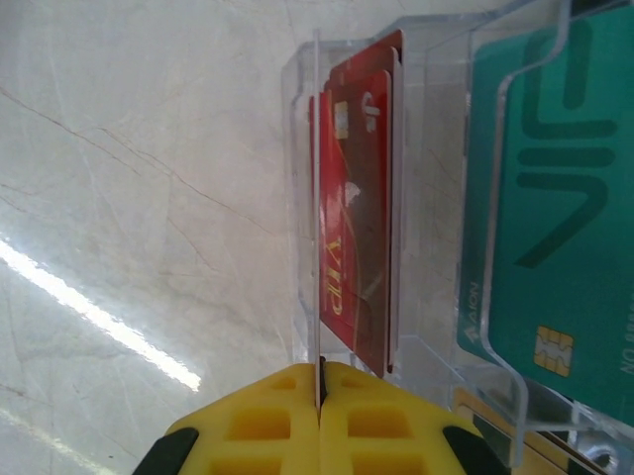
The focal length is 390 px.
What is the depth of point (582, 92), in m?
0.08
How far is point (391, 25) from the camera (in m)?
0.14
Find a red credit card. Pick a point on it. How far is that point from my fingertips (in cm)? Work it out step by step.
Where the fingertips would meet: at (318, 385), depth: about 9.3 cm
Red credit card: at (355, 129), depth: about 11.1 cm
Ahead = object depth - fingertip depth = 11.1 - 9.3 = 1.8 cm
Right of the fingertips: about 1.1 cm
Down from the fingertips: about -6.6 cm
Straight-line distance = sqrt(ahead^2 + right^2 + down^2) = sqrt(1.8^2 + 1.1^2 + (-6.6)^2) = 6.9 cm
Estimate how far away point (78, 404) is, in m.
0.17
